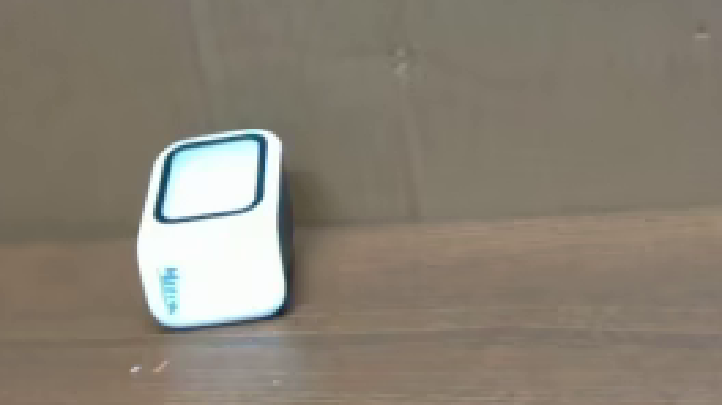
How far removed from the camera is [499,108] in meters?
0.609

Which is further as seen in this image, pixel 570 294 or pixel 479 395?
pixel 570 294

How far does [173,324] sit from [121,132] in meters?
0.212

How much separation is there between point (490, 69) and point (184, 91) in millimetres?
230

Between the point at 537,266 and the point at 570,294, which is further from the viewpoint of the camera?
the point at 537,266

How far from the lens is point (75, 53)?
68.4 centimetres

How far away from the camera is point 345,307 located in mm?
548

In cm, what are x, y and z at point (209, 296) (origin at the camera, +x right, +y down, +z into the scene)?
(-9.4, 5.9, 54.2)

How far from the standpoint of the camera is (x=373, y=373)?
47.2cm

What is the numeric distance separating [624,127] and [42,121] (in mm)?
451

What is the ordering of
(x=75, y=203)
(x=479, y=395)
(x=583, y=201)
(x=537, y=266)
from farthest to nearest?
(x=75, y=203) > (x=583, y=201) > (x=537, y=266) > (x=479, y=395)

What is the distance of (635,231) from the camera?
0.581 meters

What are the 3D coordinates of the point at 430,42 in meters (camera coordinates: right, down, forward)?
(0.046, -0.106, 0.604)

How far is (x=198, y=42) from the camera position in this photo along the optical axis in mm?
651

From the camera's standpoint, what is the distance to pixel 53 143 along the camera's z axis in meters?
0.724

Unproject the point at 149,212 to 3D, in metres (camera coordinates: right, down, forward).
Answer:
(-0.135, 0.007, 0.563)

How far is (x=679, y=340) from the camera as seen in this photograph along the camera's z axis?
454 mm

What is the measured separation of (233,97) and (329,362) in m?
0.251

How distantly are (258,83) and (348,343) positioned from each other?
232 mm

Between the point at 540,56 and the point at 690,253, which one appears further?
the point at 540,56

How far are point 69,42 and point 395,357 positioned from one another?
1.233ft

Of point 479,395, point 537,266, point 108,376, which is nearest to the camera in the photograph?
point 479,395

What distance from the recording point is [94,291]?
2.077 feet
